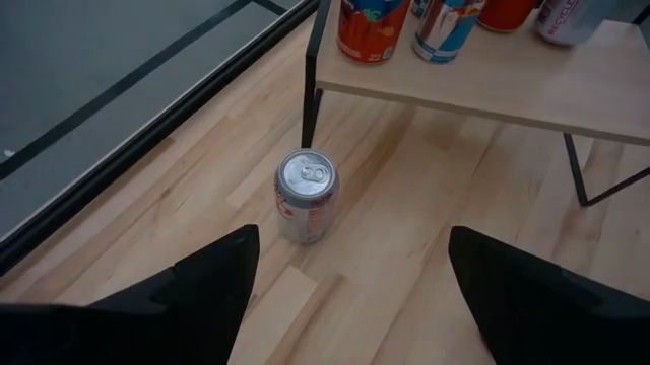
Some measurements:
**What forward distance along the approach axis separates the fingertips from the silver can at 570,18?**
31.2 centimetres along the approach axis.

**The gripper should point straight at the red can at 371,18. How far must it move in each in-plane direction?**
Slide 2.9 centimetres right and 9.7 centimetres up.

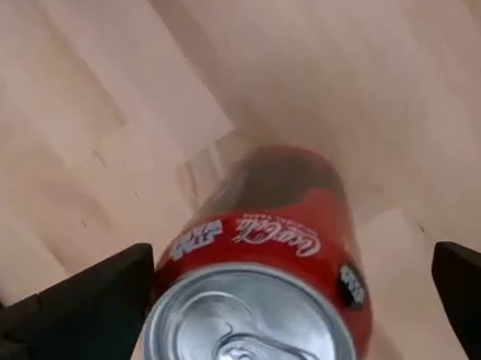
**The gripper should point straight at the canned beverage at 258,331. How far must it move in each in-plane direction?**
Slide 1.1 centimetres left and 0.9 centimetres down.

